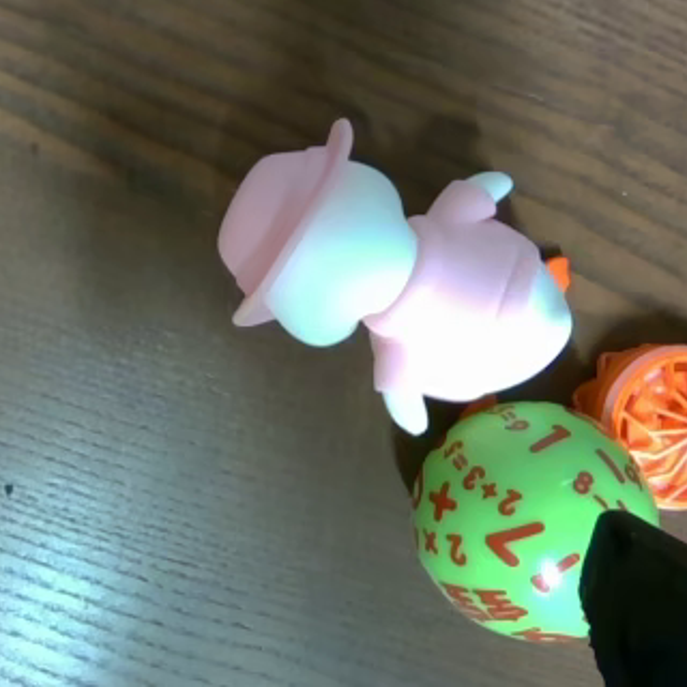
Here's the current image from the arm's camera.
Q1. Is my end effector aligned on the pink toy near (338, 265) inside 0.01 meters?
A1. no

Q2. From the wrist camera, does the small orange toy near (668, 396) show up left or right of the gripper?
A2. right

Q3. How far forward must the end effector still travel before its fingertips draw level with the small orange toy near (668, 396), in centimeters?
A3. 11.1 centimeters

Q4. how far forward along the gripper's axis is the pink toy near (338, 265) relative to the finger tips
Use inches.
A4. 3.8 inches

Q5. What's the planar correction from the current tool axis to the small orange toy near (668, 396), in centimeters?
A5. right by 13.4 centimeters / down by 5.0 centimeters

